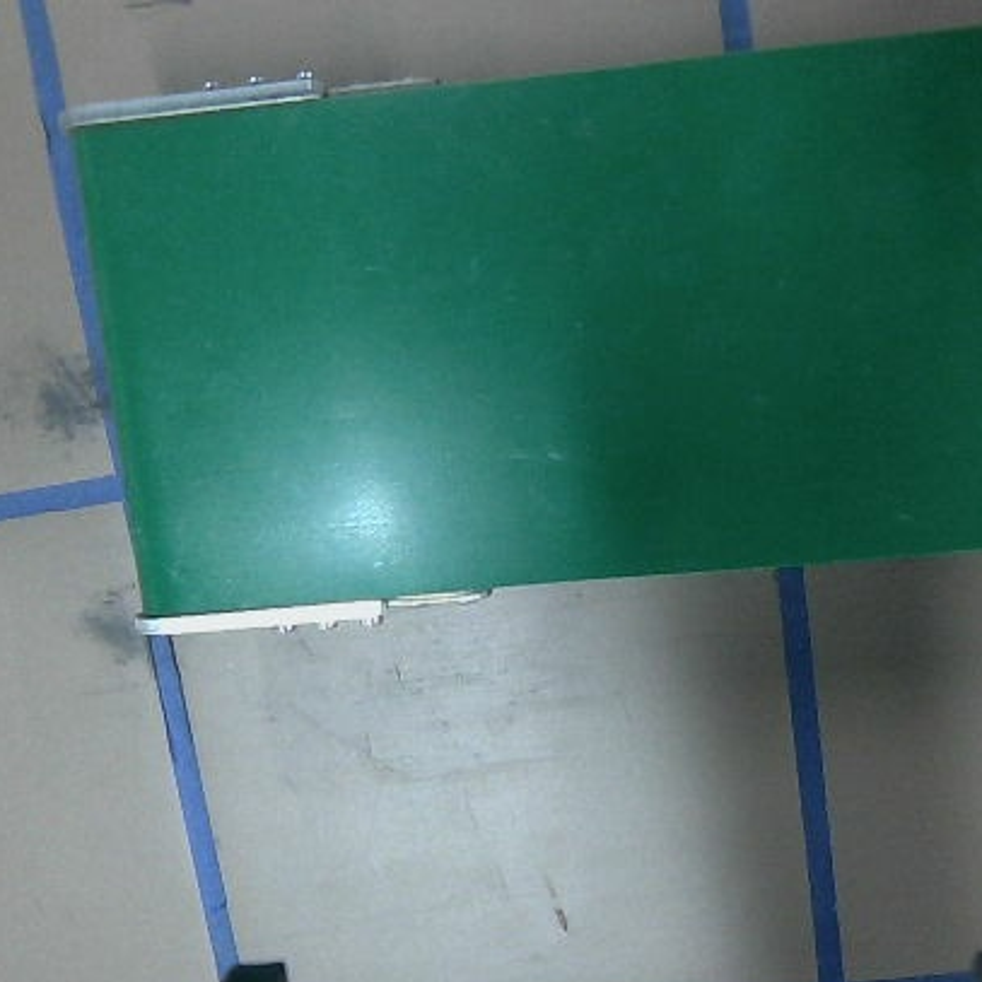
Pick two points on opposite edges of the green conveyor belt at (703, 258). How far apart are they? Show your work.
Real span ≈ 14.9 cm
Edge pixels: (686, 64), (731, 566)
Apparent span = √((731 - 686)² + (566 - 64)²) = 504 px
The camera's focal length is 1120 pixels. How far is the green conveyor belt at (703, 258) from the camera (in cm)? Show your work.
Distance = focal length × real span / apparent span = 1120 × 14.9 / 504 = 33.1 cm
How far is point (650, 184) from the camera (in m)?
0.332
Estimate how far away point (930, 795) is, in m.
0.428
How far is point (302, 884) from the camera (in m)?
0.448
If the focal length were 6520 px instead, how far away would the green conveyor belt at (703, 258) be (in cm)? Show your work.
Distance = focal length × real span / apparent span = 6520 × 14.9 / 504 = 192.8 cm
